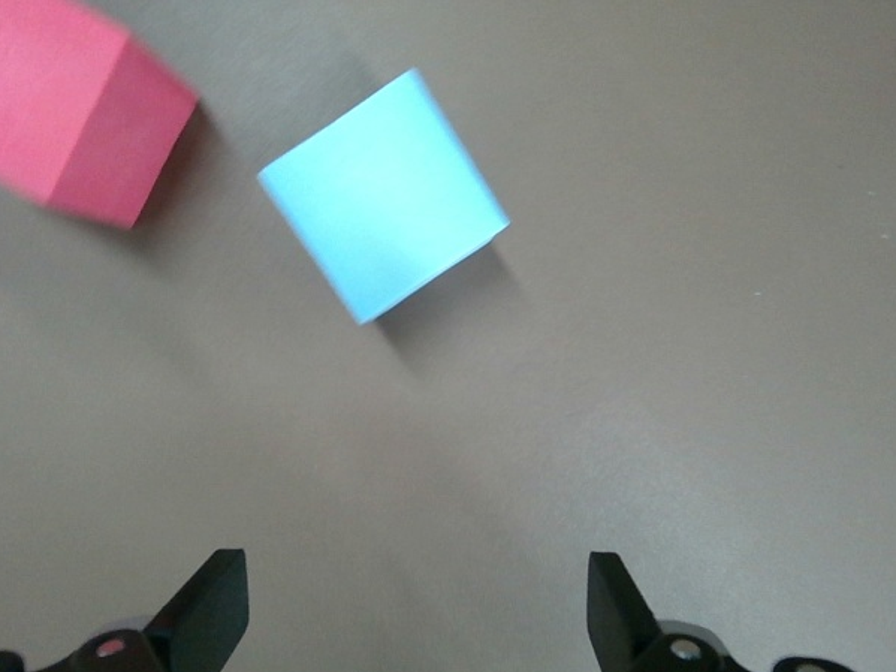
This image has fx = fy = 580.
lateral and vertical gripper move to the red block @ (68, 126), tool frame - 11 cm left and 14 cm up
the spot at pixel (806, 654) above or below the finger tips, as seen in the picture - below
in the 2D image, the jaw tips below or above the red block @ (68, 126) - below
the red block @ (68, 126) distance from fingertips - 18 cm
